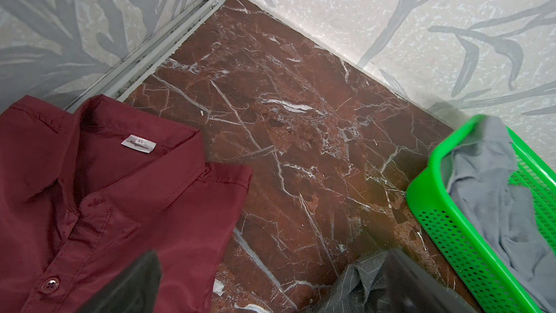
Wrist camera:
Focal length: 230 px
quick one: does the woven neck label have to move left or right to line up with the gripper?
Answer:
Right
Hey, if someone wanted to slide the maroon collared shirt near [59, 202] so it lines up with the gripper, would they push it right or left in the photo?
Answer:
Right
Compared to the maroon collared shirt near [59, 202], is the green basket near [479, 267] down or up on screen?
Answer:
Down
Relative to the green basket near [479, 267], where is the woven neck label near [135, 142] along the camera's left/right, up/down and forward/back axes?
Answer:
Left: 45.6 cm / up: 16.4 cm / back: 3.7 cm
